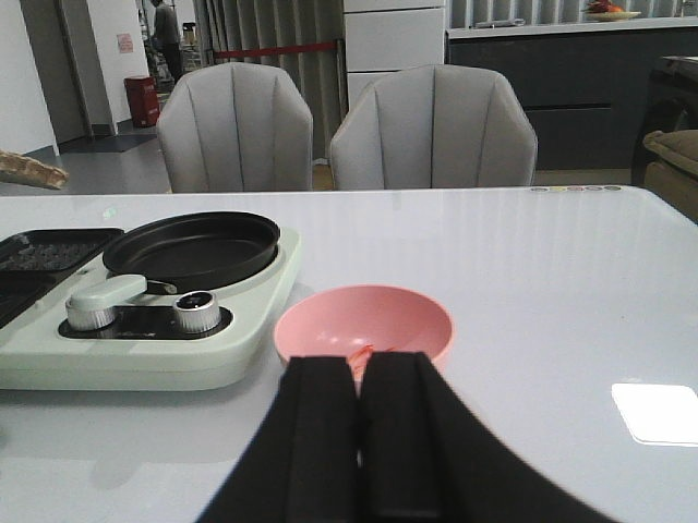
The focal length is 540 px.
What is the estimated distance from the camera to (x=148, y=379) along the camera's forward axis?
0.39m

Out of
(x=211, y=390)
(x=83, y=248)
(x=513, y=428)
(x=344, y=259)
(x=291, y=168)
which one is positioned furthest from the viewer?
(x=291, y=168)

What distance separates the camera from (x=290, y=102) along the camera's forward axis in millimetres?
1718

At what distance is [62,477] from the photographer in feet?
1.17

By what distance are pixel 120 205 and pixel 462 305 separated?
25.06 inches

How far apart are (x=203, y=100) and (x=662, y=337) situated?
158.3 cm

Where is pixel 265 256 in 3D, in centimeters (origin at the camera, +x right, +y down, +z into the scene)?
(-7.3, 0.7, 48.7)

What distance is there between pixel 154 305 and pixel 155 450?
4.63 inches

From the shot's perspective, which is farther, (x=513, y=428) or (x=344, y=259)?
(x=344, y=259)

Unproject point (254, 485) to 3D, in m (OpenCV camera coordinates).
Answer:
(-0.012, 0.032, 0.073)

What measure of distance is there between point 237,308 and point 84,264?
0.20 metres

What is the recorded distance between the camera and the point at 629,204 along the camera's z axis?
784 millimetres

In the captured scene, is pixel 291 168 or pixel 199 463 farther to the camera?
pixel 291 168

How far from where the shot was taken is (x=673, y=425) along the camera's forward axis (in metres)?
0.37

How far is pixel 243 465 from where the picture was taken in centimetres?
7.8

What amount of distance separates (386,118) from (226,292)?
3.179ft

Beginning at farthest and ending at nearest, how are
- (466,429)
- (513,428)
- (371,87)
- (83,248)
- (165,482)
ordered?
(371,87)
(83,248)
(513,428)
(165,482)
(466,429)

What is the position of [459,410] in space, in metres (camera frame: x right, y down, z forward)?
(0.019, 0.027, 0.091)

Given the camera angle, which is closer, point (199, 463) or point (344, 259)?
point (199, 463)

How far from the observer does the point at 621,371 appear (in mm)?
428

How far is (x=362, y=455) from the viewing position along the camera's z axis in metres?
0.09

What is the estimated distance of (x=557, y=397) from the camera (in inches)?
15.87

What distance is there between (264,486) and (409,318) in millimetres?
372
